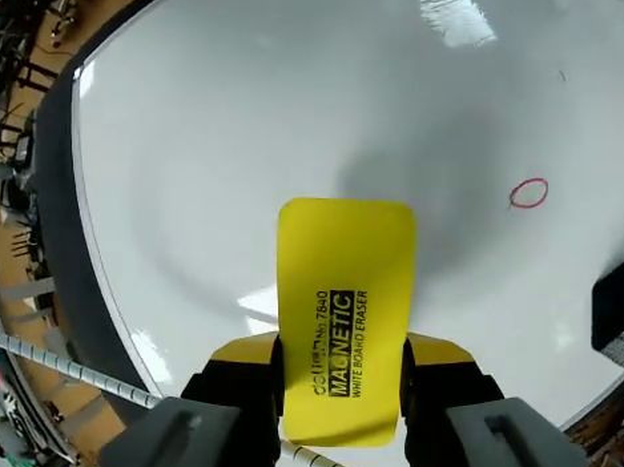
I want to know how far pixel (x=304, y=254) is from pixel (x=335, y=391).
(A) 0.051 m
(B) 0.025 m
(A) 0.051 m
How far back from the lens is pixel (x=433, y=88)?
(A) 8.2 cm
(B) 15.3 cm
(B) 15.3 cm
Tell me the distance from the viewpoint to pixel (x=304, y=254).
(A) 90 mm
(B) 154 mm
(A) 90 mm
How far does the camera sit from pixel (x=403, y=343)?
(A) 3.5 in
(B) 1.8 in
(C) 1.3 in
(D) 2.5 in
(A) 3.5 in
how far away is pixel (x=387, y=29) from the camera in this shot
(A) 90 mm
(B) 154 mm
(B) 154 mm
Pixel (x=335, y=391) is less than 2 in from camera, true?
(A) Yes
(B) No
(B) No
